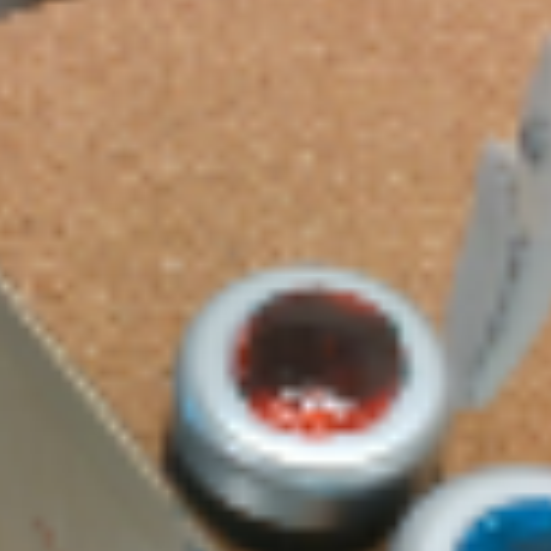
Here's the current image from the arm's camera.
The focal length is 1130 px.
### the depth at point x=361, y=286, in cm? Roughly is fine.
28 centimeters.

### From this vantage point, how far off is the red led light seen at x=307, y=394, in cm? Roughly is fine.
It's 25 centimeters away.

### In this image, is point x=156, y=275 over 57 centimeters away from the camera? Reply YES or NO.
NO

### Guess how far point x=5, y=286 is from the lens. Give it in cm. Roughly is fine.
It's 33 centimeters away.

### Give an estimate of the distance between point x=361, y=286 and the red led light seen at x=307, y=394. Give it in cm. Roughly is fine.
It's about 4 centimeters.

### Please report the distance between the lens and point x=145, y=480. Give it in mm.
293 millimeters from the camera.

